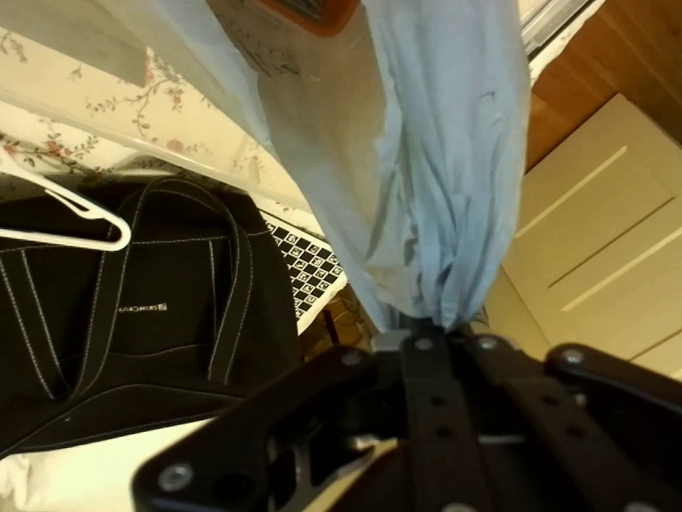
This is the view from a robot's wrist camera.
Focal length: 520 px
**Report the depth value at the point at [648, 362].**
62.5 inches.

**Depth of the point at [629, 156] from the viewer?**
69.9 inches.

**If you stretched a string from the point at [648, 362] straight to the point at [221, 357], how long would it be?**
55.5 inches.

**Can you tell if the point at [46, 414] is closer to the camera than the point at [576, 373]? Answer yes or no.**
No.

**Work out whether the point at [221, 357] or the point at [533, 106] is the more distant one.**
The point at [533, 106].

**the depth at the point at [203, 124]?**
25.3 inches.

